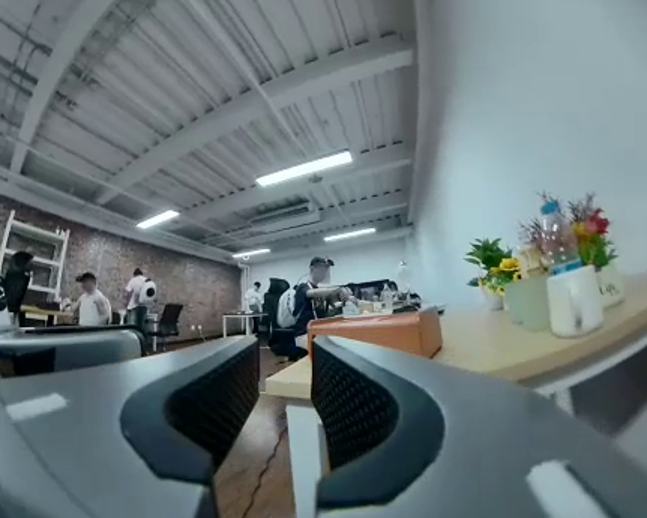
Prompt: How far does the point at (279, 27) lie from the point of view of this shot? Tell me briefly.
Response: Close to 134cm.

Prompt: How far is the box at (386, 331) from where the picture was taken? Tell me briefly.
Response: About 38cm from the camera.

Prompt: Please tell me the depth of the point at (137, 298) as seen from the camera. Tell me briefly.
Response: Looks like 363cm.

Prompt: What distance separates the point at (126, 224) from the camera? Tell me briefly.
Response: 376cm from the camera.

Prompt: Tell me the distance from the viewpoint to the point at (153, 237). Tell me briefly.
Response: It's about 441cm away.

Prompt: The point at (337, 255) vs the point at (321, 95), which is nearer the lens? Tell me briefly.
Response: the point at (321, 95)

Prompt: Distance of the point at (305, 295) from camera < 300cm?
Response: Yes.

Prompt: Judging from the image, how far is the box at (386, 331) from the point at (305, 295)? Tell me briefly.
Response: The distance is about 195cm.

